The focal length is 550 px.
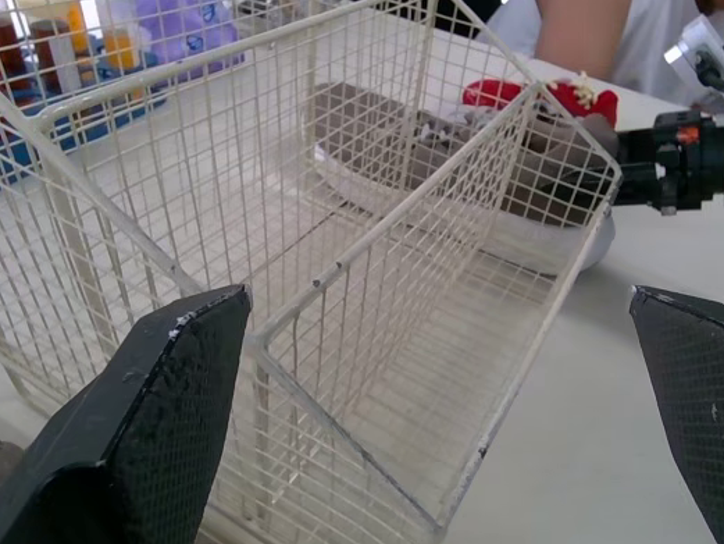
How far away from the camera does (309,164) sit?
0.432 meters

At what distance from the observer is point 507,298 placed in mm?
371

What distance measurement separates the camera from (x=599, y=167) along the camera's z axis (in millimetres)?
315

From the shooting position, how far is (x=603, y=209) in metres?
0.281

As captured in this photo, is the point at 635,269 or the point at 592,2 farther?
the point at 592,2

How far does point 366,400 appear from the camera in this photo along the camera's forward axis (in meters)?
0.302

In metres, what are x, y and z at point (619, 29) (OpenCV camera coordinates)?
(0.378, -0.355, 0.774)

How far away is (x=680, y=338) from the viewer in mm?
81

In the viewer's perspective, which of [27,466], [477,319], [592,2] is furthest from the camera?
[592,2]

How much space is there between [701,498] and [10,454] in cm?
21.8

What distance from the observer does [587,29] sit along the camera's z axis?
0.768 m

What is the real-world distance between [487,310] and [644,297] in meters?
0.273

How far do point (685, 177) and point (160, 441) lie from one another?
0.346 metres

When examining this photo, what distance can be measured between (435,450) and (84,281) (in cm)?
18.4

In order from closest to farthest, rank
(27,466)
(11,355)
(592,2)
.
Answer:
1. (27,466)
2. (11,355)
3. (592,2)

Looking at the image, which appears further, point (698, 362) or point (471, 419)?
point (471, 419)

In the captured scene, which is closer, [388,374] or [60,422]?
[60,422]

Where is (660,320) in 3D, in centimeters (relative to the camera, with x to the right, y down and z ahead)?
(4.9, 0.8, 8.7)

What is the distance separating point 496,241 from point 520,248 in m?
0.018

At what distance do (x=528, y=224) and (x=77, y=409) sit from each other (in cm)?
35.1

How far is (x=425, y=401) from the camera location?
0.305m

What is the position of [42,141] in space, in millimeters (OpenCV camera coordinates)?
(-74, -30, 130)

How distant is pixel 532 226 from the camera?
375mm
